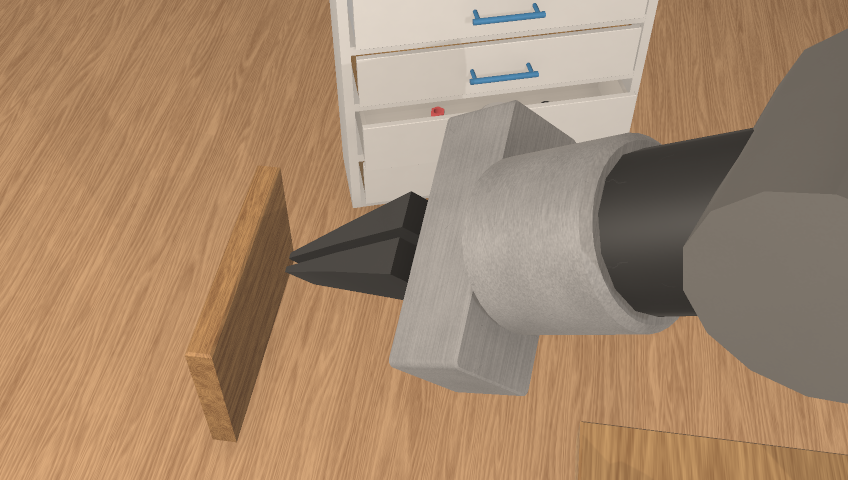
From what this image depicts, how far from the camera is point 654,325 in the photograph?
1.014ft

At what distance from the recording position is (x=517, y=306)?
0.323 meters

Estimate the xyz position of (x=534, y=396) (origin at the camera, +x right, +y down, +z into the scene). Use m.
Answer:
(0.188, 0.267, 1.581)

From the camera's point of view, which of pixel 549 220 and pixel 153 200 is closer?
pixel 549 220

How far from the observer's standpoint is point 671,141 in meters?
2.010

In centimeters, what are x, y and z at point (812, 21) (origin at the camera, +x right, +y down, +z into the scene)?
(96.5, -54.3, 230.6)

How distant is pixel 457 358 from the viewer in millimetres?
330

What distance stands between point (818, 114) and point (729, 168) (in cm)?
3.1

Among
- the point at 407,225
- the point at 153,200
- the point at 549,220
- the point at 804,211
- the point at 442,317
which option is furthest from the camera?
the point at 153,200

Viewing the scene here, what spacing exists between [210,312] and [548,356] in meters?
0.601

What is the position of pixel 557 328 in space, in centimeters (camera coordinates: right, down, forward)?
(4.7, 3.1, 32.5)

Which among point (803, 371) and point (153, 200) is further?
point (153, 200)

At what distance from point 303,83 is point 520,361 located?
6.111 feet

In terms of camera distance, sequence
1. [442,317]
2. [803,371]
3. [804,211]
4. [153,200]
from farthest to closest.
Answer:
[153,200] > [442,317] > [803,371] > [804,211]

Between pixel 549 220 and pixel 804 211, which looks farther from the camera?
pixel 549 220

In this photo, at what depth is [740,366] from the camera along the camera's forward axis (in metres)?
1.622

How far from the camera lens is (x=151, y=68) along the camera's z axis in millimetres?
2178

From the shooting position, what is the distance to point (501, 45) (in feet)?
5.340

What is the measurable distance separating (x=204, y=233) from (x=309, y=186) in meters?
0.236

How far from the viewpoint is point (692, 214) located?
0.881ft

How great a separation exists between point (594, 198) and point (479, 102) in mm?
1601

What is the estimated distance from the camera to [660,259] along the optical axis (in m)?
0.279

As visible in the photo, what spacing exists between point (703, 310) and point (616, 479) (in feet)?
1.435
